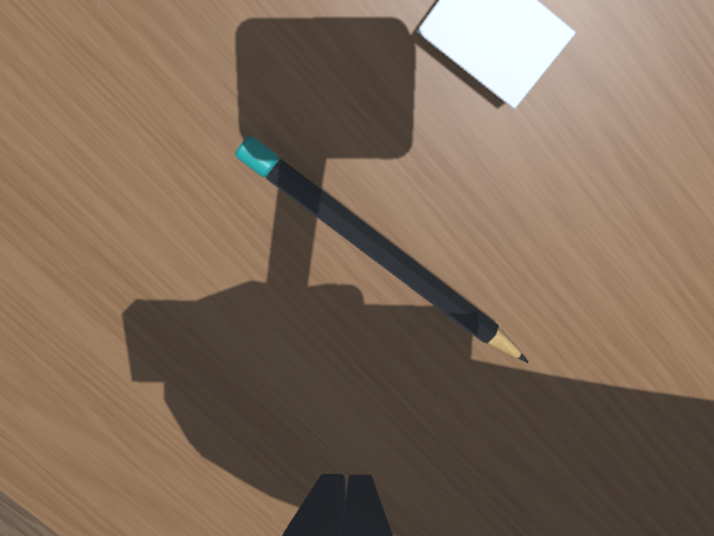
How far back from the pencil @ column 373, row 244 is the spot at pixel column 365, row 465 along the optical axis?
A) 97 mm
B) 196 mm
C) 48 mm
C) 48 mm
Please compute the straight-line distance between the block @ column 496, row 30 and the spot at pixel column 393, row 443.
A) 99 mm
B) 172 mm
B) 172 mm
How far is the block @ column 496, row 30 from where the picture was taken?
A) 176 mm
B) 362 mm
A) 176 mm
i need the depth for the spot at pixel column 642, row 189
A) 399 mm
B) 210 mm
B) 210 mm
